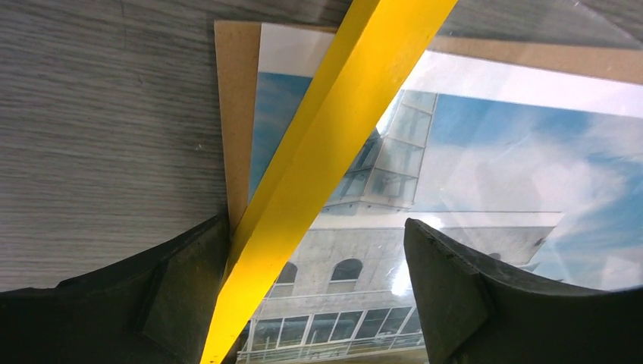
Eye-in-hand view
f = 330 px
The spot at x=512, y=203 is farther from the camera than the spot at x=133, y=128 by six centimetres.
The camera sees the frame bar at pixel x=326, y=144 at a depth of eleven centimetres.
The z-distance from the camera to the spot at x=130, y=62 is ten centimetres.
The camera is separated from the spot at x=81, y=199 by thirteen centimetres.
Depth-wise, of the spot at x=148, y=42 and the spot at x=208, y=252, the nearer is the spot at x=148, y=42.
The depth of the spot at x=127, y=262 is nine centimetres.
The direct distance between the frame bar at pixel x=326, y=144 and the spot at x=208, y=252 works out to six centimetres.
